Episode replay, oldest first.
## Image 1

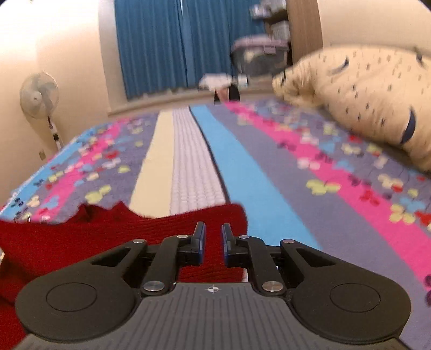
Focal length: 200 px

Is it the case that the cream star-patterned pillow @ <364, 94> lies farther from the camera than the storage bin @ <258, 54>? No
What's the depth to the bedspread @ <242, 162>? ~52.3 centimetres
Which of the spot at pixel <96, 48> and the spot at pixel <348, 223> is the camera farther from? The spot at pixel <96, 48>
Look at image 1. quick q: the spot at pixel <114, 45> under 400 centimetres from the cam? Yes
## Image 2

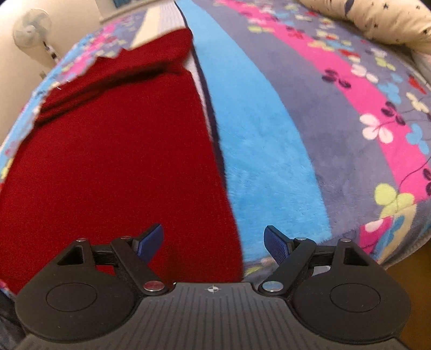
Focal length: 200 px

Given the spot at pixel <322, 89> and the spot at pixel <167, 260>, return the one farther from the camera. The spot at pixel <322, 89>
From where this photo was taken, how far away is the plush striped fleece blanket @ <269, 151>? ~23.3 centimetres
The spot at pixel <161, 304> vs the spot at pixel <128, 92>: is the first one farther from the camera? No
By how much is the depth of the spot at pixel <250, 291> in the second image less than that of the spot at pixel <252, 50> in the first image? 161.3 centimetres
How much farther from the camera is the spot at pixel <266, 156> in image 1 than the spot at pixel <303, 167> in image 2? 32.7 centimetres
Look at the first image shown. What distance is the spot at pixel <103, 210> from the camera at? ~34.1 centimetres
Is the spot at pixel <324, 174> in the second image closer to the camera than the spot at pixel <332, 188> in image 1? Yes
